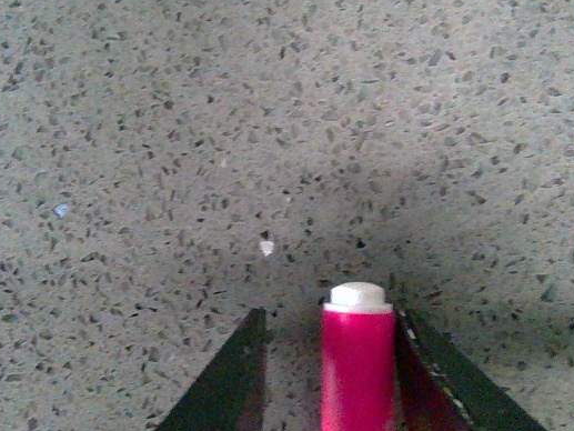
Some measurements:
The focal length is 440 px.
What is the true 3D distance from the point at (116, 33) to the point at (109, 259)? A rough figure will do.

58 millimeters.

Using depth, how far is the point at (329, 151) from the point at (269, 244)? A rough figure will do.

26 millimeters.

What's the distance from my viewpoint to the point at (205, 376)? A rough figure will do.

77 millimeters.

